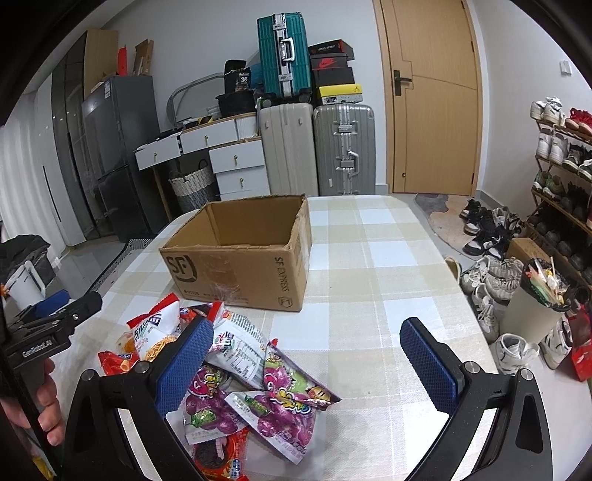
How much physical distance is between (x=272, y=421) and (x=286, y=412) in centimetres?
2.1

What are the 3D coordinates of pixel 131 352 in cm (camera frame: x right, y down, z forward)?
(-25.7, 14.0, 23.7)

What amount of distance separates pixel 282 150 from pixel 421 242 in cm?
131.6

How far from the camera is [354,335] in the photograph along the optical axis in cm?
28.9

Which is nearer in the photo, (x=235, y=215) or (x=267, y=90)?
(x=235, y=215)

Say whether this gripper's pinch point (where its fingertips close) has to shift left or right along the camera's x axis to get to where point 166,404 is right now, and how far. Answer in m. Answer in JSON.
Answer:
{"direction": "left", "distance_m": 0.050}

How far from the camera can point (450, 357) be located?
0.068 m

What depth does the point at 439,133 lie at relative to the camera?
5.967ft

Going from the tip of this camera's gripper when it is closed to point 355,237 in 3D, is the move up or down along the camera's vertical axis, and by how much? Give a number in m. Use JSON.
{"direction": "up", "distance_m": 0.077}

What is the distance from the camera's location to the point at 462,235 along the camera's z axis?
4.792ft

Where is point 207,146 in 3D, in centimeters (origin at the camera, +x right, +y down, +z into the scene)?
(-70.8, -78.9, 138.4)

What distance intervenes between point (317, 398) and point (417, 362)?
0.158 m

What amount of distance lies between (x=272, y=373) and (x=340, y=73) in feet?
5.962

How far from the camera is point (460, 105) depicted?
1.583m

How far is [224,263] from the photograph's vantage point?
293 mm

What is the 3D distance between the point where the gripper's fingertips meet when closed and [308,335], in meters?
0.182

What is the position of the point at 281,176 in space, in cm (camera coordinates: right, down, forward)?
(-18.3, -58.8, 160.2)

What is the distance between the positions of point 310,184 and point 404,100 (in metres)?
1.330

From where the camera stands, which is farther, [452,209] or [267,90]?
[452,209]

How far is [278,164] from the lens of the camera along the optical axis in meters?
1.539

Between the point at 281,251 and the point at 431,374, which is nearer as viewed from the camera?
the point at 431,374

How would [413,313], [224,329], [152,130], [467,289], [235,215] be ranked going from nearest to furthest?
[224,329] < [413,313] < [235,215] < [467,289] < [152,130]

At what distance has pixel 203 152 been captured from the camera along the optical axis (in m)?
1.614

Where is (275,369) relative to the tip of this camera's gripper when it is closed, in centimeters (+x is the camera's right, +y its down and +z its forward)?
(-3.3, 7.8, 8.1)

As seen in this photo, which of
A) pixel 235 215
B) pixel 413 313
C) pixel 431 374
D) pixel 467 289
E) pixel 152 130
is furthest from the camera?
pixel 152 130

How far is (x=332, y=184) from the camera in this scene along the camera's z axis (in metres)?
1.652

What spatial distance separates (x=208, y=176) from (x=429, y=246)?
180.0cm
